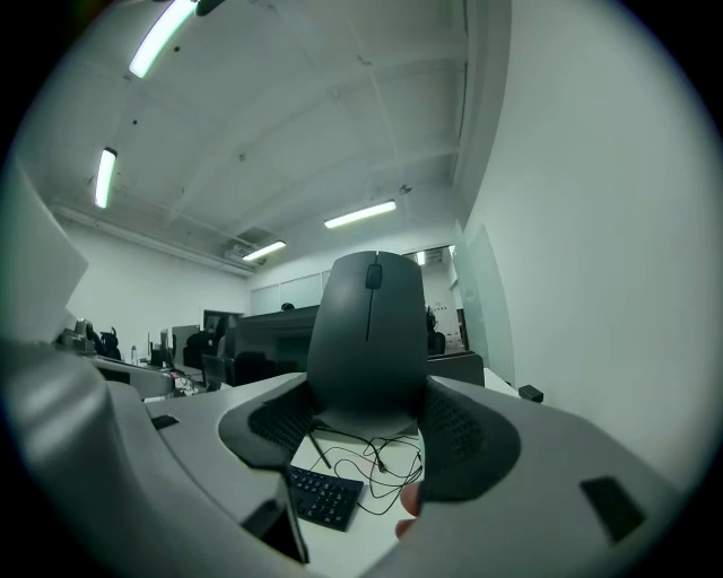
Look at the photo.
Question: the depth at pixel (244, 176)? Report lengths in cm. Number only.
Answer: 259

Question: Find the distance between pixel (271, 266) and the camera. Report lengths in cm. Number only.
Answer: 493

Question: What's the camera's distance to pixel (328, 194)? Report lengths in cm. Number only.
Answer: 362

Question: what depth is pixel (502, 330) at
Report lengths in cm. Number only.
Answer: 180

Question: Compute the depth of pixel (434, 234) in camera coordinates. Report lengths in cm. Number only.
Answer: 344

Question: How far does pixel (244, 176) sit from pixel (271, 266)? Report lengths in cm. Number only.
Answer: 284

